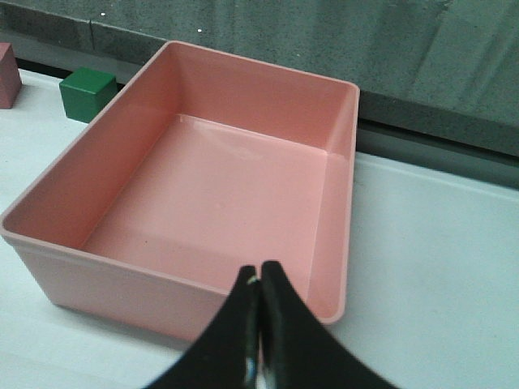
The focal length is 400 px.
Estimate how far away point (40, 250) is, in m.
0.270
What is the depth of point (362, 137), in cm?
54.8
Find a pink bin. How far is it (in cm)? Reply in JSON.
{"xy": [213, 169], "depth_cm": 48.3}
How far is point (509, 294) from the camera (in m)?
0.419
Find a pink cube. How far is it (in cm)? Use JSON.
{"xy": [13, 79], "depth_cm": 51.9}
